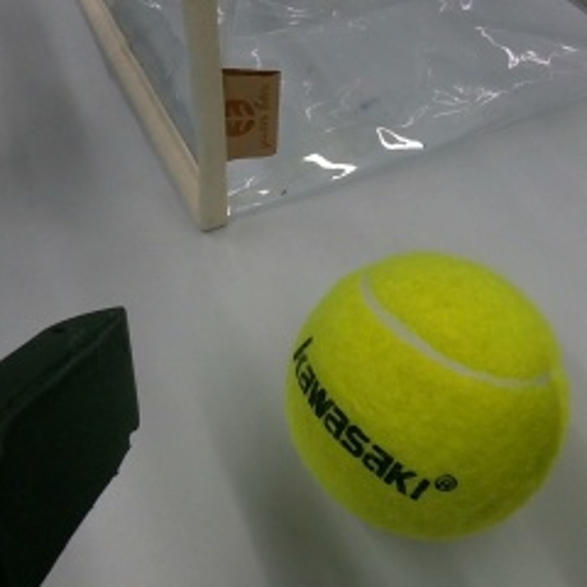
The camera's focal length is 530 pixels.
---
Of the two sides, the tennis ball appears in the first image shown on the right.
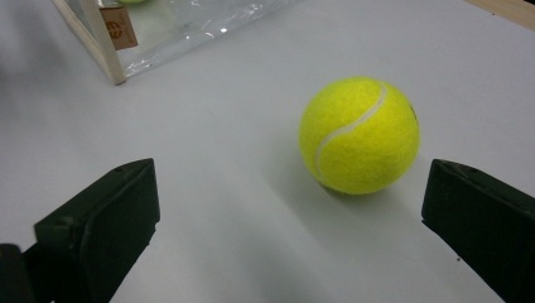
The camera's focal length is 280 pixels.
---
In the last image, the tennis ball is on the right.
